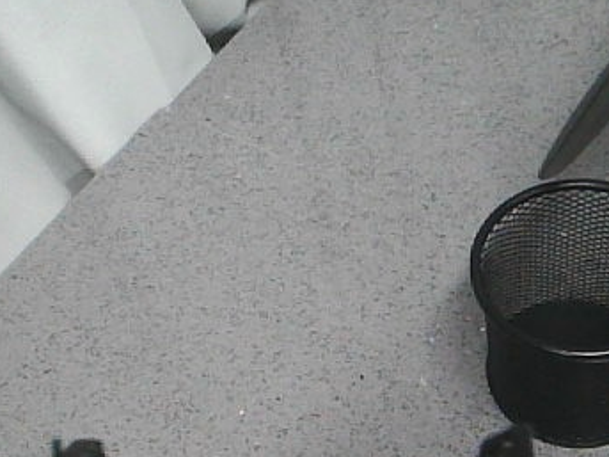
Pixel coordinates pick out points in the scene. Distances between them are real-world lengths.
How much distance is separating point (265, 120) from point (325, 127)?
0.04m

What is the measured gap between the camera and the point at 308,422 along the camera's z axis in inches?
17.61

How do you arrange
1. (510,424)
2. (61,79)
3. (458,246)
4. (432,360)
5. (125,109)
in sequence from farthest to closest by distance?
1. (125,109)
2. (61,79)
3. (458,246)
4. (432,360)
5. (510,424)

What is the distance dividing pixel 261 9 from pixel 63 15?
18.4 cm

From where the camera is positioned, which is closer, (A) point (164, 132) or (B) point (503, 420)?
(B) point (503, 420)

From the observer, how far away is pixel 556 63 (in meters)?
0.57

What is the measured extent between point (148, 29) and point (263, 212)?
14.3 cm

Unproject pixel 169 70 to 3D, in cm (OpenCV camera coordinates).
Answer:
(-9.3, -10.8, 60.3)

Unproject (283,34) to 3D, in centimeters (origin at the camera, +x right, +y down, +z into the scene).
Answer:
(-1.5, -14.0, 63.7)

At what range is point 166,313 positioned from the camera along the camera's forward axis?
1.663 feet

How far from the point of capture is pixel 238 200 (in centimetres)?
55.0

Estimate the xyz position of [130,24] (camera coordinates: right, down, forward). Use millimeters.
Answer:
(-109, -127, 552)

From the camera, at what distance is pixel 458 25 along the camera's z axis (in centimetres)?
60.6

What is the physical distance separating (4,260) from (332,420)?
24.1 cm

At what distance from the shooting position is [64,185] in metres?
0.58

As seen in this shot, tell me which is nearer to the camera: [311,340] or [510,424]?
[510,424]

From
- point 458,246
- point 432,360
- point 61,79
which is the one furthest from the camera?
point 61,79

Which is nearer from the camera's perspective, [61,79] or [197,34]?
[61,79]

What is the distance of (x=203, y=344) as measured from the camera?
489mm

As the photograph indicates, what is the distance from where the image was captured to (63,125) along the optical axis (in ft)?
1.85

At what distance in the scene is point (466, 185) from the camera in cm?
52.1

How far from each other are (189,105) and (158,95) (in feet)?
0.07

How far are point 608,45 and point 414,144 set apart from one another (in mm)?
141
